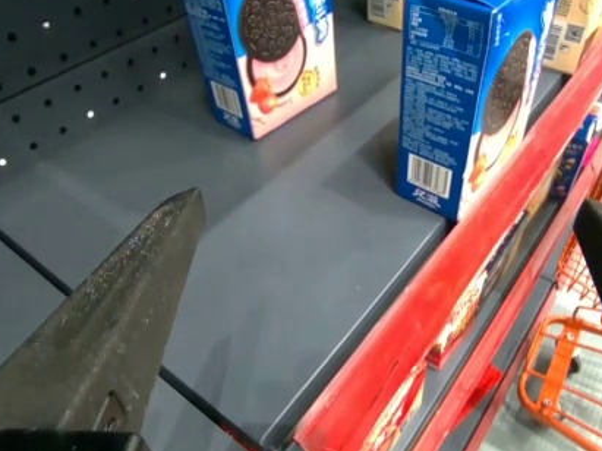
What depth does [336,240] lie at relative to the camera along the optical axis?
0.29 metres

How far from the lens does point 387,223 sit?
0.29 m

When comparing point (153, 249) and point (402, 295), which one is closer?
point (153, 249)

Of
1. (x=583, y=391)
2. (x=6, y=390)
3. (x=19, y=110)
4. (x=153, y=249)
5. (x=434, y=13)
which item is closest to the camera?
(x=6, y=390)

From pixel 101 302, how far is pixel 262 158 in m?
0.26

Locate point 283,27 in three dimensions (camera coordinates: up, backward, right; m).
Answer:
(0.136, -0.338, -0.011)

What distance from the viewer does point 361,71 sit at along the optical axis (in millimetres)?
406

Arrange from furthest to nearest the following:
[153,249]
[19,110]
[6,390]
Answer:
[19,110]
[153,249]
[6,390]

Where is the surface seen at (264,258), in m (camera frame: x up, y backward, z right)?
(-0.019, -0.281, -0.021)

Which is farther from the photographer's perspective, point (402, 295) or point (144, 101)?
point (144, 101)

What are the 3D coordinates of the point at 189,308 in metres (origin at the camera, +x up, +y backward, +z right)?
(-0.045, -0.263, -0.059)

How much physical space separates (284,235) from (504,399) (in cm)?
93.2

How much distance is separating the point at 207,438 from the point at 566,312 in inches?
43.79

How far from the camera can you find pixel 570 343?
1021 mm

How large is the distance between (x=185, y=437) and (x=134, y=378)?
14.6 centimetres

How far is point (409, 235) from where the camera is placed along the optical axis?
287 millimetres

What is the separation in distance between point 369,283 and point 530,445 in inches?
37.74

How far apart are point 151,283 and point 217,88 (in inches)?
11.11

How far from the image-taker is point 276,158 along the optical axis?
1.112 ft

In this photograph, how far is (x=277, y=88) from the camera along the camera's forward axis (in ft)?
1.16

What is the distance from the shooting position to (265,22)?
0.33 metres

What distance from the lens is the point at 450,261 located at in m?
0.28

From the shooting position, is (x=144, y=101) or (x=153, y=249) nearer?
(x=153, y=249)
